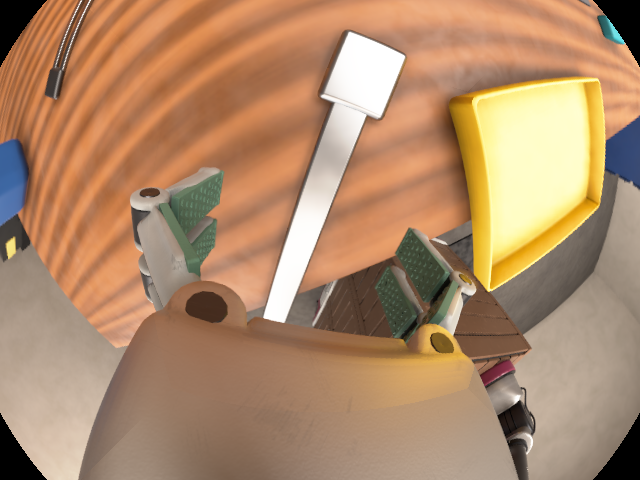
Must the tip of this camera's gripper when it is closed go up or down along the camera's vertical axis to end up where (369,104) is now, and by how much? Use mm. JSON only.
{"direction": "up", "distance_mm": 90}

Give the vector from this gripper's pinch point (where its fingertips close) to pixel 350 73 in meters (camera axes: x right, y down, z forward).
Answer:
(0.026, -0.108, -0.014)

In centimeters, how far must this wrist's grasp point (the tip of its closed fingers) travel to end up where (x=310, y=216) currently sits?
4.4

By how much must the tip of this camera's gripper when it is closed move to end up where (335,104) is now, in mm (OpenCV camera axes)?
(17, -89, -1)

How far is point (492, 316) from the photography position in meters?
0.529

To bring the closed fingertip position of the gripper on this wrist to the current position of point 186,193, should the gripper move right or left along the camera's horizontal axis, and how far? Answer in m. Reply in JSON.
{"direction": "left", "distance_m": 0.045}

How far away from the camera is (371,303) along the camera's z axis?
68.0 centimetres

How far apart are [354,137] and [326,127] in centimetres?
2.1

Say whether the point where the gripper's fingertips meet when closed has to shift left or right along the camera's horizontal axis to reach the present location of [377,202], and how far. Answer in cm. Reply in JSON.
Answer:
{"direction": "right", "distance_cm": 5.3}

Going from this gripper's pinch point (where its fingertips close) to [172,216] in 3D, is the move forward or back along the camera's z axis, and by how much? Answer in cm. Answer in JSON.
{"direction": "back", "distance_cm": 7.2}

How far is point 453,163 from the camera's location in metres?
0.156

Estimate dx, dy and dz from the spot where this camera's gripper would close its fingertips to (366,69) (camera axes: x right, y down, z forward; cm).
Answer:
(3.7, -11.2, -1.6)

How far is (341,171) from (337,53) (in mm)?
86

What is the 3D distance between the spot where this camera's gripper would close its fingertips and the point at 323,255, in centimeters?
7.1

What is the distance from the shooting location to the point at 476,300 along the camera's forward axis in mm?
592

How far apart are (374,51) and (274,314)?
0.836 feet

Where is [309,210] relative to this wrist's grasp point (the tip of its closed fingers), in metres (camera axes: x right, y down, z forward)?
(-0.002, -0.021, 0.038)

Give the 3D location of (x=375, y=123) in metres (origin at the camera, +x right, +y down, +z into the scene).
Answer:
(0.041, -0.085, 0.142)

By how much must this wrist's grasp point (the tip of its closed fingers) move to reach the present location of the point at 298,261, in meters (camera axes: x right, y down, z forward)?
(-0.013, 0.021, 0.062)

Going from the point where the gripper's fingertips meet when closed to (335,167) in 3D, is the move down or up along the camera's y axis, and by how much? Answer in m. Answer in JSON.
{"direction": "up", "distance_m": 0.050}
